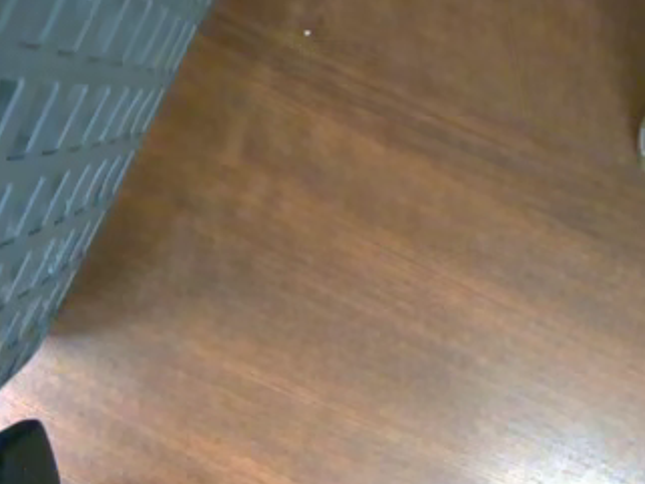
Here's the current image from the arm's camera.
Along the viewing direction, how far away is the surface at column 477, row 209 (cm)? About 38.6 centimeters.
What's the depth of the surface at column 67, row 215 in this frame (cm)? Somewhere near 31.8 centimeters.
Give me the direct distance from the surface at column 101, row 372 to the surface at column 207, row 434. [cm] 7.7 centimeters or so.
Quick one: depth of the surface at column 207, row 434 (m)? Its depth is about 0.425 meters.
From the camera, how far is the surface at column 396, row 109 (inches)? 15.0 inches.
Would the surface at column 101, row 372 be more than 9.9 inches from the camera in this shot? Yes
